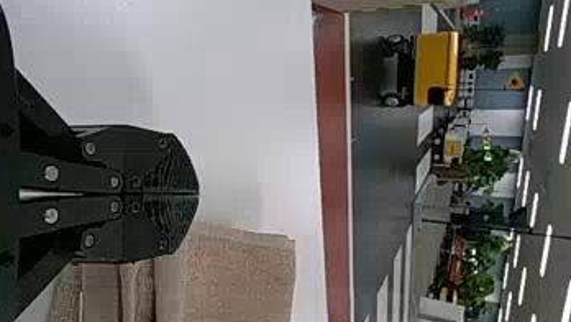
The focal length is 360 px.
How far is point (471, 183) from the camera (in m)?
8.614
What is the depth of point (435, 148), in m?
8.863
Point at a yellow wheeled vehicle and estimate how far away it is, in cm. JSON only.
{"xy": [425, 51], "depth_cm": 368.5}
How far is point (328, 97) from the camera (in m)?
2.648
